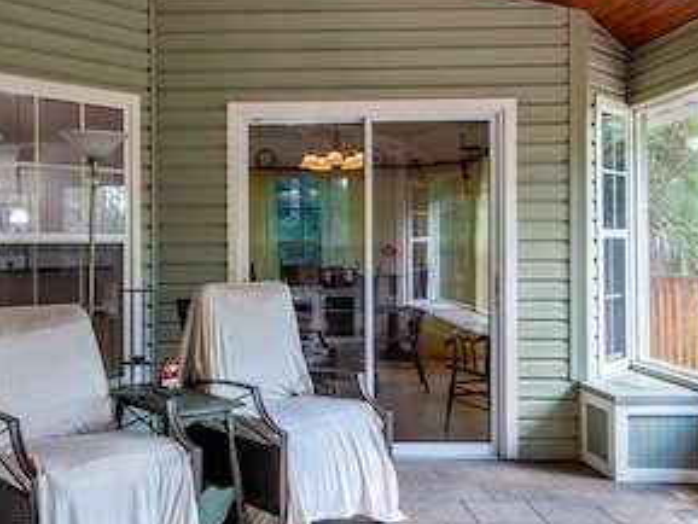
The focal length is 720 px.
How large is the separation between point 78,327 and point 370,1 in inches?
107

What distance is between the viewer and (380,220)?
15.1 feet

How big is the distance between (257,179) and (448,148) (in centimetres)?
121

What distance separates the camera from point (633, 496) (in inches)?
160

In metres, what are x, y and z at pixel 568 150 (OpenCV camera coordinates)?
(1.29, -0.67, 4.74)

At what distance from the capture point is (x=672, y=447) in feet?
14.3

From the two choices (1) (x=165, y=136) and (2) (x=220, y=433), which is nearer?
(2) (x=220, y=433)

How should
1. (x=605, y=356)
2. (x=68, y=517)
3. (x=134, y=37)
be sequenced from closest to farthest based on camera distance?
1. (x=68, y=517)
2. (x=134, y=37)
3. (x=605, y=356)

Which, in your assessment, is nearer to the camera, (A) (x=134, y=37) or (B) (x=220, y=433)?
(B) (x=220, y=433)

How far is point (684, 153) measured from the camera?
4.83m

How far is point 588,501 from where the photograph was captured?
155 inches

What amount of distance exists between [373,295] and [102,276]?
5.48ft

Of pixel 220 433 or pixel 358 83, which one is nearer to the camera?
pixel 220 433

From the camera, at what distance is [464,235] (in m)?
4.74

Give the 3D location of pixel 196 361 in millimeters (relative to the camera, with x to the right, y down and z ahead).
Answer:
(-767, 495, 3507)

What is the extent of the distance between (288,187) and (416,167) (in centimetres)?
81

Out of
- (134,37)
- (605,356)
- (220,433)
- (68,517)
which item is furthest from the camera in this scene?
(605,356)

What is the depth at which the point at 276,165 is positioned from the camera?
178 inches

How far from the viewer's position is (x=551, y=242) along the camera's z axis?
4.73 m

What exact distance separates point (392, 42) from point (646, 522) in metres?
2.96

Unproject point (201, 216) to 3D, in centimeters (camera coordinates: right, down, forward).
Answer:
(-92, -28, 435)

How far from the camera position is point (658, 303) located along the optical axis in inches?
199

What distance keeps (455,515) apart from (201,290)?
1651 millimetres
